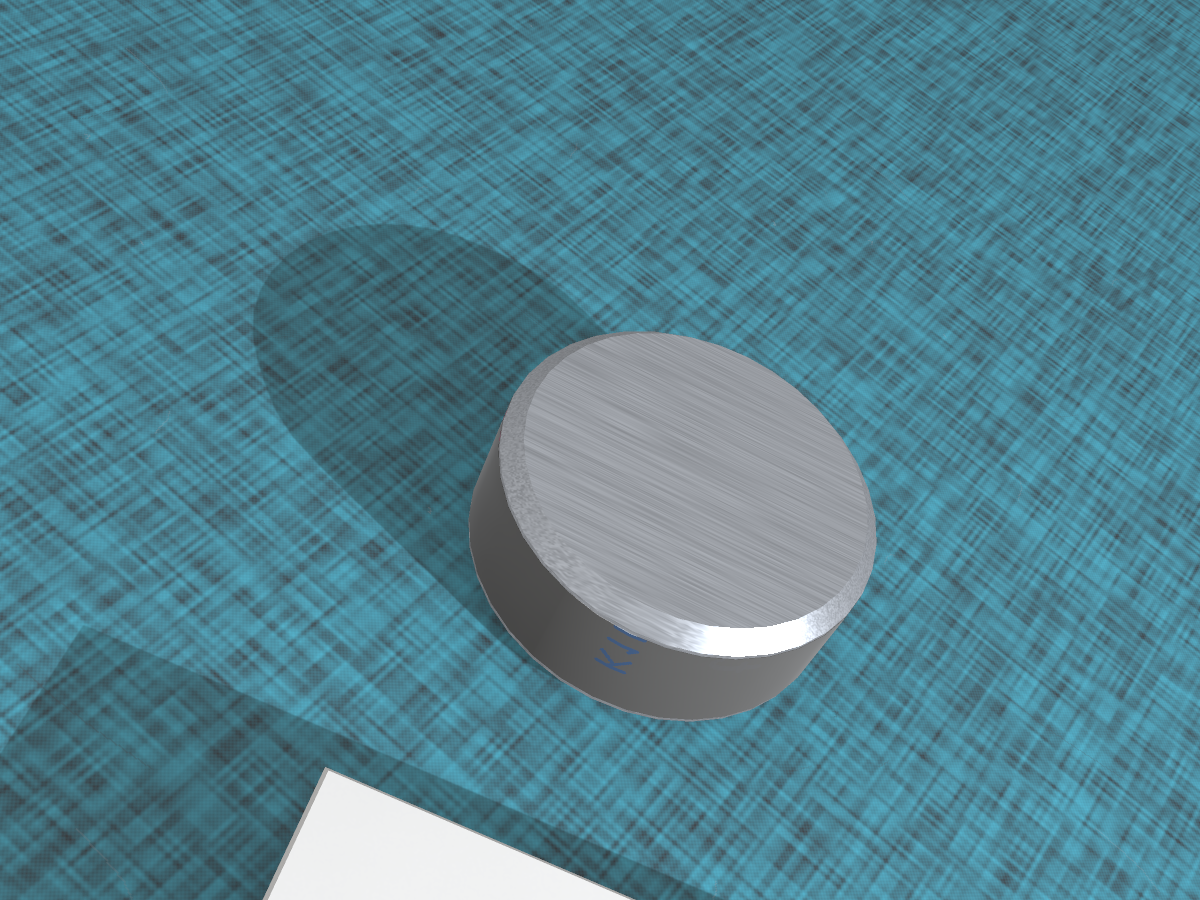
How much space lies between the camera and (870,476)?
0.396m

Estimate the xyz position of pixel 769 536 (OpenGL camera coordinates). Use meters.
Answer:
(0.035, -0.018, -0.326)

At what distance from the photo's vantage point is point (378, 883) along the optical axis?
262 mm

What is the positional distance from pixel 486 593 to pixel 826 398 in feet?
0.396

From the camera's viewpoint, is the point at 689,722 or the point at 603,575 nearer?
the point at 603,575

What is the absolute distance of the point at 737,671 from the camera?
31.5 centimetres

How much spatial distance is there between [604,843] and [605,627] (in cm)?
4.3

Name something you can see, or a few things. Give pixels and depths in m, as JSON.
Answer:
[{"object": "can", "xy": [669, 525], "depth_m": 0.320}]

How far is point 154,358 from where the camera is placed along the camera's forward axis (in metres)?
0.350

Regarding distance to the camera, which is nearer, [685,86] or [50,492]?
[50,492]

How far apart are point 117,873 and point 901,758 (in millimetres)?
166

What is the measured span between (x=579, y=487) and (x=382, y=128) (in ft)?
0.486

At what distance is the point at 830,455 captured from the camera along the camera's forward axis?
1.136 feet

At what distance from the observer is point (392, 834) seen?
0.268 meters

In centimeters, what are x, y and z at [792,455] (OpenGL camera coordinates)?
(4.2, -0.1, -34.3)

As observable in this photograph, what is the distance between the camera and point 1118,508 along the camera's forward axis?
1.369 feet

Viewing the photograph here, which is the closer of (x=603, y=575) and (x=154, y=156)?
(x=603, y=575)

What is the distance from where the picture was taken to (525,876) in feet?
0.888
